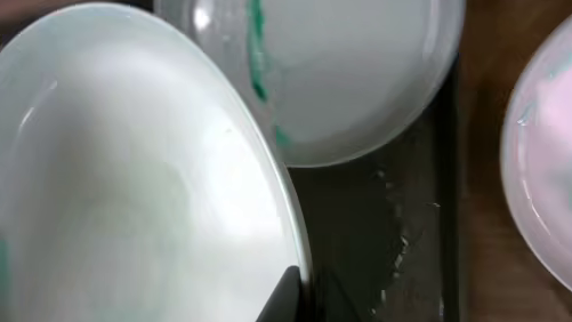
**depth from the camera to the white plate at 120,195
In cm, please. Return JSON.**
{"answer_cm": 14.2}

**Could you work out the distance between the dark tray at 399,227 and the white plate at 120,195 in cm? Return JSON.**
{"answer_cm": 16.4}

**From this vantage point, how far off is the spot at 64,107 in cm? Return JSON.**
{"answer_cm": 14.4}

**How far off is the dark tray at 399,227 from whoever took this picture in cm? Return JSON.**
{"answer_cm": 23.3}

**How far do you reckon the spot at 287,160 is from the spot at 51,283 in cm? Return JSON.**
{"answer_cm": 13.7}

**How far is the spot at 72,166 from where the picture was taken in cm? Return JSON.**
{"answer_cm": 14.9}

